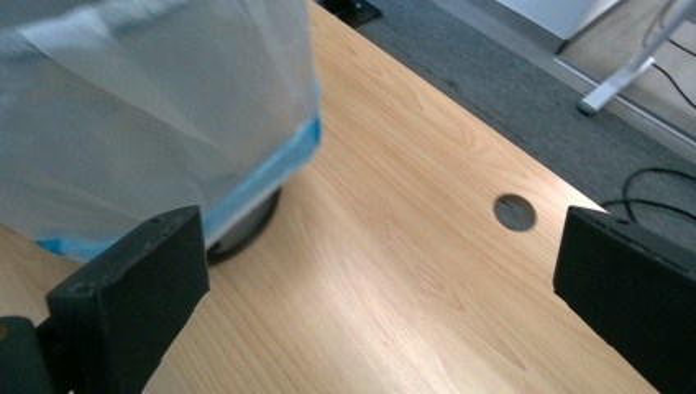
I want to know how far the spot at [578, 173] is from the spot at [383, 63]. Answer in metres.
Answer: 1.019 m
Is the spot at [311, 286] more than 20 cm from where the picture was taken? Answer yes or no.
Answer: Yes
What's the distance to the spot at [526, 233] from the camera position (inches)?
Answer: 15.5 in
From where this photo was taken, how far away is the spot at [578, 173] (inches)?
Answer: 47.9 in
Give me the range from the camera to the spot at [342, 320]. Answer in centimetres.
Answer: 33.5 cm
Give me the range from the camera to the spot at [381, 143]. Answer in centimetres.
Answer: 44.8 cm
